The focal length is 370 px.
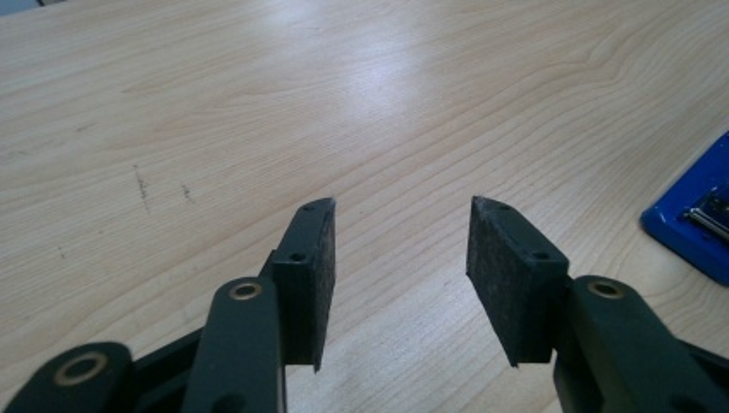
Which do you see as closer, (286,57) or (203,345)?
(203,345)

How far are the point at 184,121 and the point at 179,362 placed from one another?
0.210 m

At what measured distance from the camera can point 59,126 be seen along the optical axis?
23.9cm

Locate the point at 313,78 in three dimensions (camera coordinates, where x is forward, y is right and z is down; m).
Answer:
(0.267, -0.037, -0.092)

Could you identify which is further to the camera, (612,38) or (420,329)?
(612,38)

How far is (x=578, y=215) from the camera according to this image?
0.190m

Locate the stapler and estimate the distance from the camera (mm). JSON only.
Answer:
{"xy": [688, 226], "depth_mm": 171}

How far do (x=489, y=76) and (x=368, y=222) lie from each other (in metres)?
0.151

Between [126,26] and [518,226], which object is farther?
[126,26]

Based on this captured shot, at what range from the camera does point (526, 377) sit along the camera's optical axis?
14.5 cm

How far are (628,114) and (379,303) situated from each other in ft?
0.674

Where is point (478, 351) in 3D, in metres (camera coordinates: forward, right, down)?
(0.151, 0.046, 0.059)

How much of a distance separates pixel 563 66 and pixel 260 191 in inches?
9.16

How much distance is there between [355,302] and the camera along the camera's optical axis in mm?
165

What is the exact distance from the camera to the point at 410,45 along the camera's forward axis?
291 millimetres

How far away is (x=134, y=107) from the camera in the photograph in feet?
0.821

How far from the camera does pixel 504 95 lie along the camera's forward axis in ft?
0.824

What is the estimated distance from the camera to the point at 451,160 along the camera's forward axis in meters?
0.215
